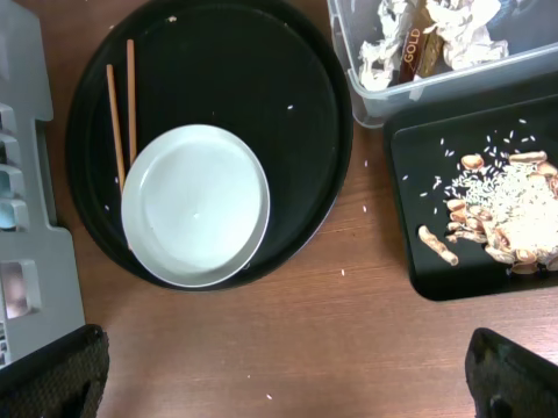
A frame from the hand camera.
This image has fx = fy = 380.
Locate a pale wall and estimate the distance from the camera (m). not in this picture
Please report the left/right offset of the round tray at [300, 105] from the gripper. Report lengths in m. right: 0.015
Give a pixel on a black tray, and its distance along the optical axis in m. [427, 267], 0.392 m
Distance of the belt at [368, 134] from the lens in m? not in frame
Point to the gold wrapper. [417, 49]
